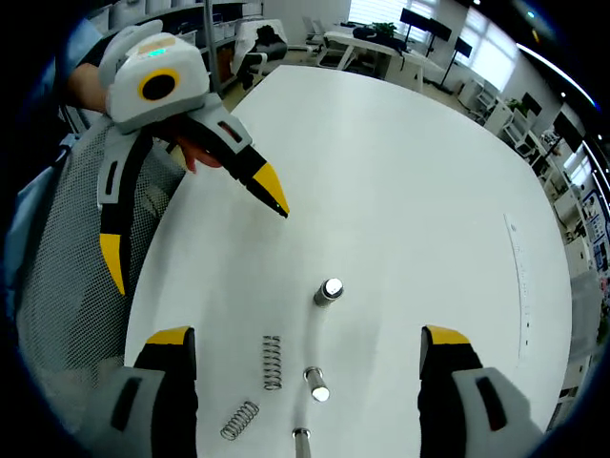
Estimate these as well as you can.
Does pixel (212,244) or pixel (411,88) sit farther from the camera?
The farther one is pixel (411,88).
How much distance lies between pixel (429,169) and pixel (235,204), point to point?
roughly 12.0 inches
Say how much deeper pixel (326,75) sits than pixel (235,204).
Looks like 8.1 inches.
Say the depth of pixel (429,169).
11.1 inches.
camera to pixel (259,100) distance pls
Roughly 13.3 inches from the viewpoint.
